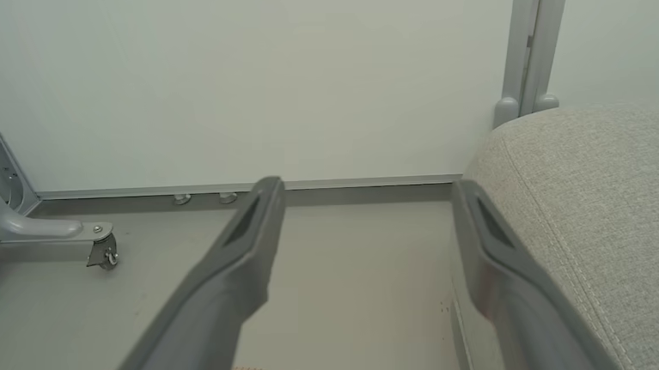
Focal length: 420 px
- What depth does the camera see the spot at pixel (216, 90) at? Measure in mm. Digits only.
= 743
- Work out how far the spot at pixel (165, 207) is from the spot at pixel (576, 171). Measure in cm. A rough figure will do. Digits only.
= 84
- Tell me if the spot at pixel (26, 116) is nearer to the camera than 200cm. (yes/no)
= Yes
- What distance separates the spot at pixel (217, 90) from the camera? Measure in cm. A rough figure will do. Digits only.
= 74
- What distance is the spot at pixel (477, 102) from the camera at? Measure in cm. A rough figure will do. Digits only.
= 72
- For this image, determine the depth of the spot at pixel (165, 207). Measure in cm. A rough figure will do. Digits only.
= 96
